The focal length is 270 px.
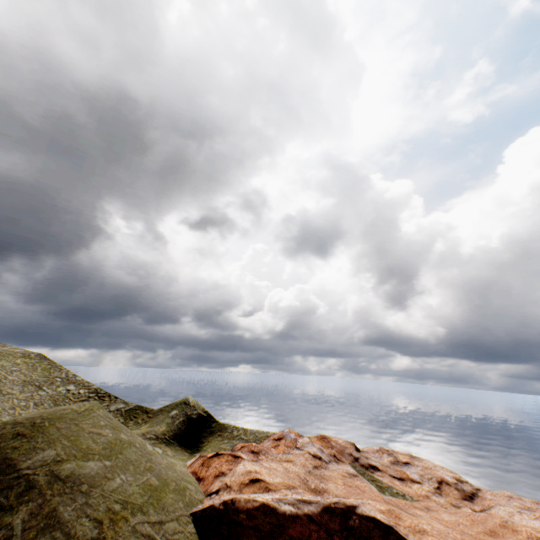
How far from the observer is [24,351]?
153 ft

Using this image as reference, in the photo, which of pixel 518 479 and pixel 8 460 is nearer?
pixel 8 460

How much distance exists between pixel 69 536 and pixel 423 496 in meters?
33.3

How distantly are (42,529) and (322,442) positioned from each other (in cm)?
2716

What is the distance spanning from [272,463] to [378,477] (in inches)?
630

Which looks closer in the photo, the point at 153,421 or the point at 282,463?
the point at 282,463

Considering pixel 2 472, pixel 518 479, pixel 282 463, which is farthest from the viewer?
pixel 518 479

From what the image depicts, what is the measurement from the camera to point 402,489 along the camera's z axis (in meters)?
29.0

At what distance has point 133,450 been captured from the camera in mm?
16844

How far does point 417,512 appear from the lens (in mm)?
23984

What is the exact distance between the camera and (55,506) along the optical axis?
37.9 ft

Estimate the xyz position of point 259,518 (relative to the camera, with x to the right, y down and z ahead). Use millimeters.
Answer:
(-587, 13841, 15039)

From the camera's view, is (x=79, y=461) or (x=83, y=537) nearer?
(x=83, y=537)

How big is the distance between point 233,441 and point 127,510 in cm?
2083

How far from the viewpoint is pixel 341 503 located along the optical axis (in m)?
15.9

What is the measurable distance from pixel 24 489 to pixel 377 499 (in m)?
23.7

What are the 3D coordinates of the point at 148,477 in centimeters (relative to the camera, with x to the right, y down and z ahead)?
(-700, 1197, 1560)

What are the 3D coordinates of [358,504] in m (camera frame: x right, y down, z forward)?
(5.16, 13.71, 15.80)

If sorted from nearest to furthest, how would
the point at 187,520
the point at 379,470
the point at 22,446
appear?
the point at 22,446, the point at 187,520, the point at 379,470

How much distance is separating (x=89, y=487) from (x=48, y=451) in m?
2.96

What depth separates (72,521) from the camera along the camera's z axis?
11.4 metres

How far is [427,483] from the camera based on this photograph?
106 feet

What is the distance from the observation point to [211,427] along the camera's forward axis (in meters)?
34.3
